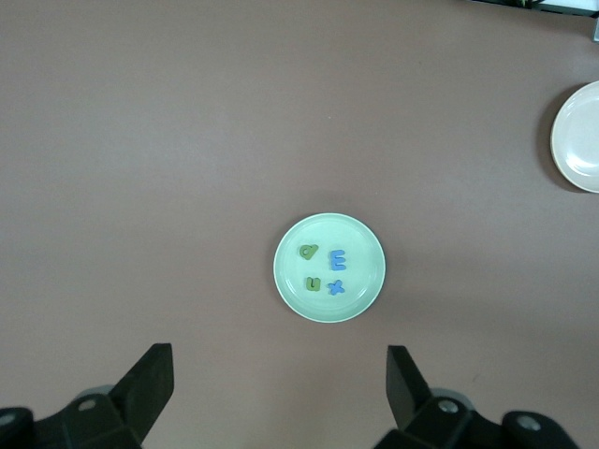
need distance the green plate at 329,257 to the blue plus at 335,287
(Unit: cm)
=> 5.6cm or so.
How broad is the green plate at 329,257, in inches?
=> 7.9in wide.
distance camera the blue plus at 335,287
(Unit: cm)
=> I'd estimate 67.1cm.
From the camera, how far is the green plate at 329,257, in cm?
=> Estimated at 67.1cm.
